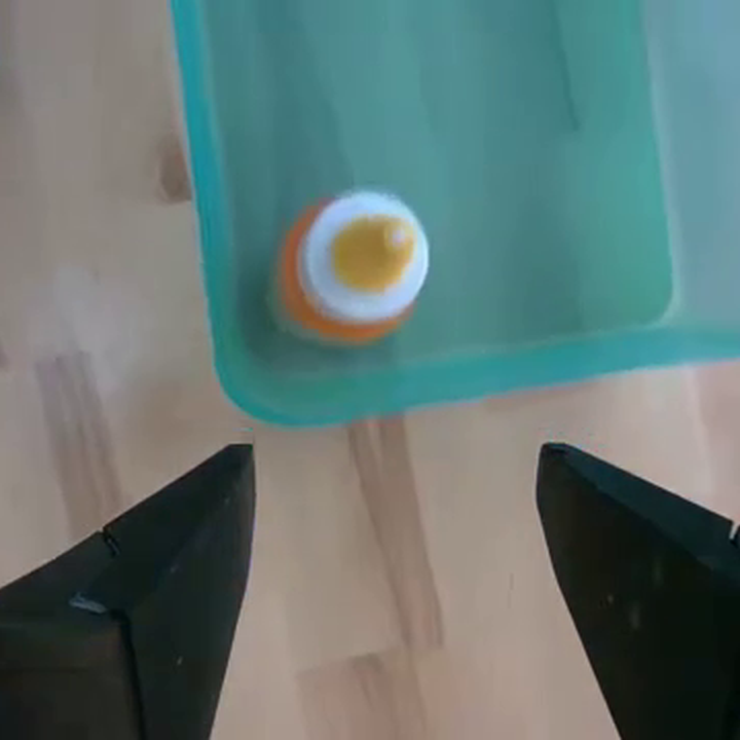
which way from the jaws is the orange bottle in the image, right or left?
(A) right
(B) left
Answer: (B) left
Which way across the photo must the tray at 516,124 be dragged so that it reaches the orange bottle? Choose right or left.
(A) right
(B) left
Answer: (B) left
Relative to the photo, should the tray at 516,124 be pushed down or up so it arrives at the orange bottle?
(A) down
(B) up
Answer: (A) down
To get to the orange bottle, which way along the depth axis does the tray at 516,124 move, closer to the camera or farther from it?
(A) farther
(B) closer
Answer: (B) closer
